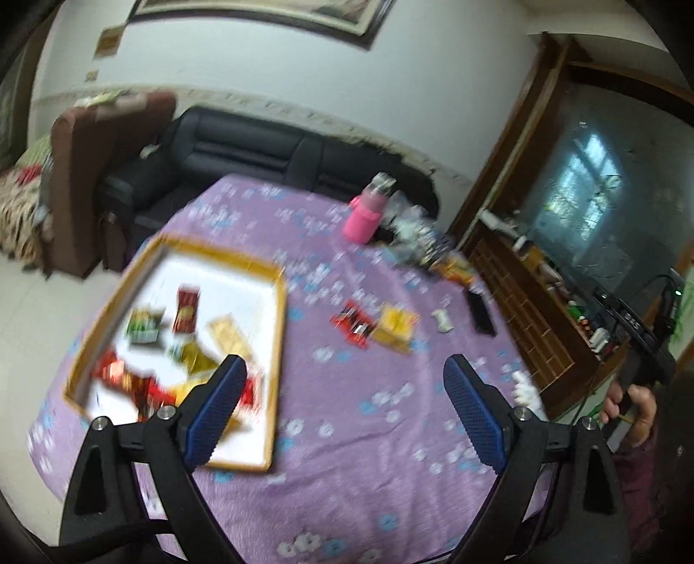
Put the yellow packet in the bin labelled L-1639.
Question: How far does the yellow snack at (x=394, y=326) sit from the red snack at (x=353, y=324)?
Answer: Approximately 0.077 metres

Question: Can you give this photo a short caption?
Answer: Wrapped snacks are spread over a table and a tray in a living room.

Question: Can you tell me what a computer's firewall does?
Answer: A firewall monitors network traffic and blocks connections that its rules don't allow.

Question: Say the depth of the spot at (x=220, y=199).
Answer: Approximately 0.595 metres

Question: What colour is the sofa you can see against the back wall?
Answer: Black

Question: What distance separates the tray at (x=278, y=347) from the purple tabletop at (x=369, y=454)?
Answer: Approximately 0.177 metres

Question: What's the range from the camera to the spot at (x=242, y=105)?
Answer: Approximately 1.355 metres

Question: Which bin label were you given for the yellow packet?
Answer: The yellow packet should go in the bin labelled L-1639.

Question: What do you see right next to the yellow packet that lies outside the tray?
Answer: Red wrapped snacks

